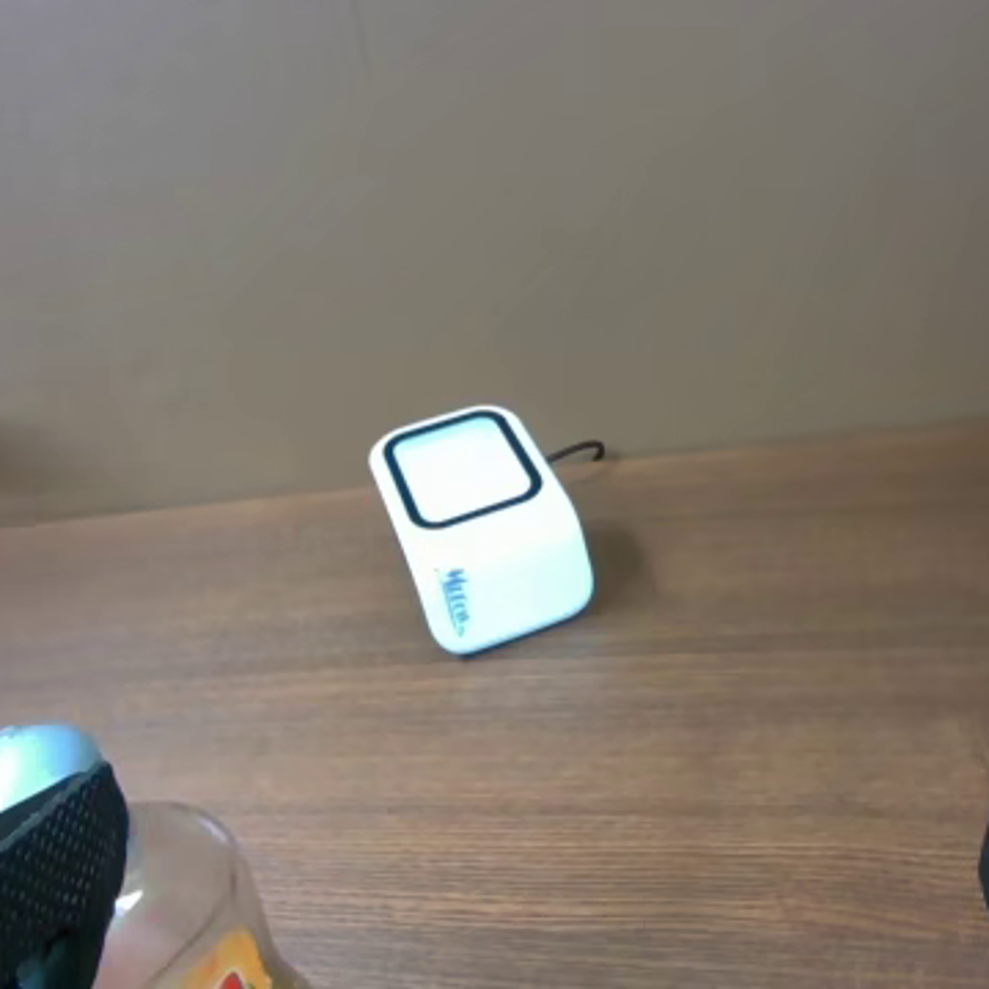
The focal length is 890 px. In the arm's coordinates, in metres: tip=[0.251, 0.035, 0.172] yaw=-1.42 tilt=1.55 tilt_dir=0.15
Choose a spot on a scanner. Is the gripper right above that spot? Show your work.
Scanner: pixel (482, 528)
Spot straight below the gripper: below the image
Gap right in the image ≈ -0.062 m
Gap up in the image ≈ 0.326 m
Image right, in the arm's axes = (cos(yaw), sin(yaw)) = (cos(-1.42), sin(-1.42)) = (0.150, -0.989)
Image up, in the arm's axes = (-sin(yaw), cos(yaw)) = (0.989, 0.150)
Move = gap right × image right + gap up × image up = -0.062 × (0.150, -0.989) + 0.326 × (0.989, 0.150) = (0.313, 0.110) m
Goal = tip + move = (0.251, 0.035) + (0.313, 0.110) = (0.564, 0.145) m
Length of the move = √(0.313² + 0.110²) = 0.332 m
Lined up (within 0.02 m)? 0.332 ≥ 0.02, so no
